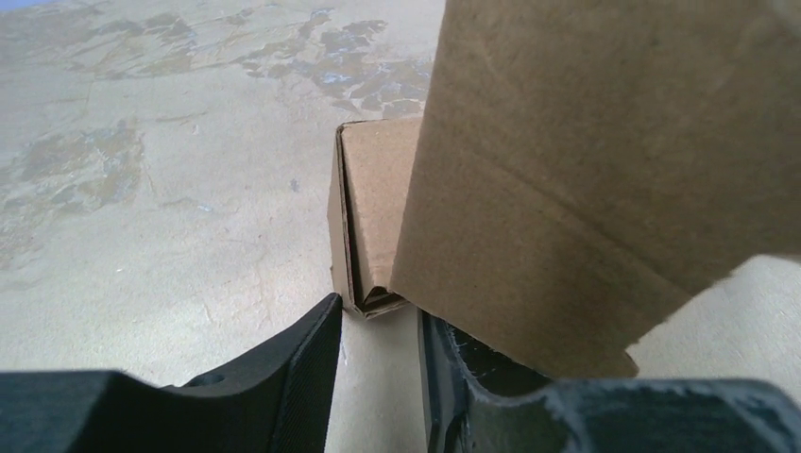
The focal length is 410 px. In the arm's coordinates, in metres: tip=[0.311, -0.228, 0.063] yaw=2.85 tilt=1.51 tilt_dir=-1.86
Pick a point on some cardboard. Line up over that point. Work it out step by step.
Cardboard: pixel (605, 183)
Where the gripper would land: (385, 296)
Offset right in the picture ≈ 0.039 m
Offset up in the picture ≈ -0.032 m, ignoring height (the point only appears above the landing spot because of the viewpoint)
Picture right, in the arm's axes = (cos(yaw), sin(yaw)) = (cos(2.85), sin(2.85)) = (-0.958, 0.287)
Picture up, in the arm's axes = (-sin(yaw), cos(yaw)) = (-0.287, -0.958)
Move = offset right · picture right + offset up · picture up = 0.039 · (-0.958, 0.287) + (-0.032) · (-0.287, -0.958) = (-0.028, 0.042) m
New position = tip + move = (0.311, -0.228) + (-0.028, 0.042) = (0.283, -0.186) m
Length of the move = √((-0.028)² + 0.042²) = 0.050 m
Lined up before the move (within 0.02 m)? 0.050 ≥ 0.02, so no
